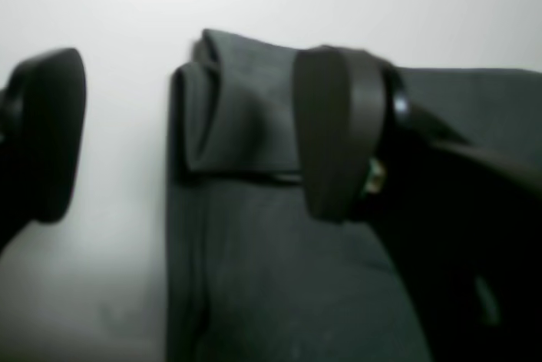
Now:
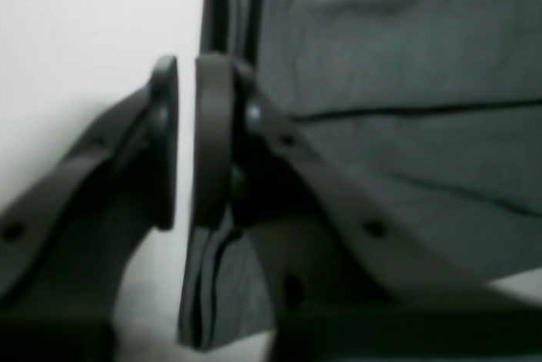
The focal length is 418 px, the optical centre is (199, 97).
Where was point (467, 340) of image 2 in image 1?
on the gripper
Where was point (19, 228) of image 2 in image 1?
on the gripper
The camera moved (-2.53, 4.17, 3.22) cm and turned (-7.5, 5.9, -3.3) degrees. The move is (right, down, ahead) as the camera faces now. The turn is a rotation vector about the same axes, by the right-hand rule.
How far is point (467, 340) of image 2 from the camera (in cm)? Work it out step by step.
Match in image 1: it moves with the camera, so can't triangulate
Depth by eye ~ 3.9 cm
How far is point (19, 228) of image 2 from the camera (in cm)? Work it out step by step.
Match in image 1: it moves with the camera, so can't triangulate
Depth by eye ~ 6.3 cm
